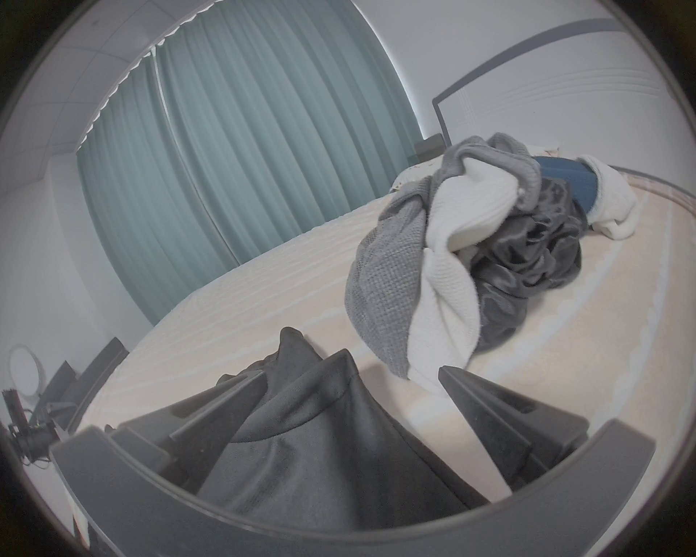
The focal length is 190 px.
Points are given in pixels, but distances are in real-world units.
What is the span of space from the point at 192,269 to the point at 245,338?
1.558 m

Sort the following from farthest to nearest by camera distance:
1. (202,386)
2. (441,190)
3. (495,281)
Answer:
1. (202,386)
2. (441,190)
3. (495,281)

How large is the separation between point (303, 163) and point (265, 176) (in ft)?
0.857

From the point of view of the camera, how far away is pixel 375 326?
0.411 feet

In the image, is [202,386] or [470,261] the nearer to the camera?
[470,261]

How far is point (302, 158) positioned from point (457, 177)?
1207 mm

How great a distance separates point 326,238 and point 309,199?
701 millimetres

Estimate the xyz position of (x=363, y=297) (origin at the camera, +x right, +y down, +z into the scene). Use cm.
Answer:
(1.2, 1.4, 13.7)

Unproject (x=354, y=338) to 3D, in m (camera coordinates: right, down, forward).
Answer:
(0.007, 0.061, 0.184)

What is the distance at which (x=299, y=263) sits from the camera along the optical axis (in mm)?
512

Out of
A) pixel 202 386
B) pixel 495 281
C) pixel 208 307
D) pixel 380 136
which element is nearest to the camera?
pixel 495 281

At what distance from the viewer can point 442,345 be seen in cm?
10.1

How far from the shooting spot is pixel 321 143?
1010 mm

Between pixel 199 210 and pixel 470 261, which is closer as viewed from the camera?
pixel 470 261

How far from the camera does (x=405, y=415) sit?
10.3 cm

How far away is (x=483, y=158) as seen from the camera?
101 mm

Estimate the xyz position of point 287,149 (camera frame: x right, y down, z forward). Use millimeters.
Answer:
(-373, -802, 1002)

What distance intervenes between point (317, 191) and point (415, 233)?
1212 mm

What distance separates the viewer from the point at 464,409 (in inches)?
2.49

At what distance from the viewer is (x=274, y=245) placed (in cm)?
132.0

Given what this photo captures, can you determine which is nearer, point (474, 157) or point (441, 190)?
point (474, 157)

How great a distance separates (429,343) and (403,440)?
2.32 inches

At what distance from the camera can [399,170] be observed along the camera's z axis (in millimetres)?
1246
